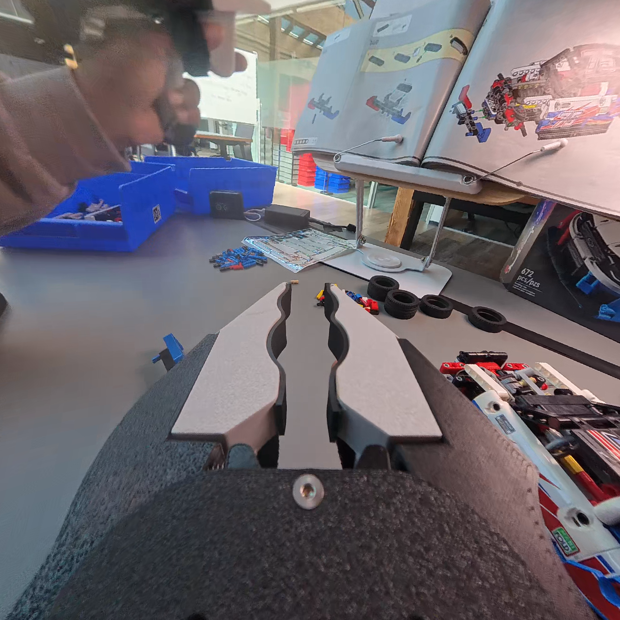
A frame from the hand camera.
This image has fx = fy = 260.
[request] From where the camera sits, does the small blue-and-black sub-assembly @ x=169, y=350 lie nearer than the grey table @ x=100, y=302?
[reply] yes
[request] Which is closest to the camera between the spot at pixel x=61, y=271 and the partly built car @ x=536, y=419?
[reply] partly built car @ x=536, y=419
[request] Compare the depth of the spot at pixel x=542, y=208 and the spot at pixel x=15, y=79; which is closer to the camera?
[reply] spot at pixel x=15, y=79
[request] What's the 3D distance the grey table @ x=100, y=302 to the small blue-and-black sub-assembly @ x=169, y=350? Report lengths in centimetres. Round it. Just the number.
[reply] 16
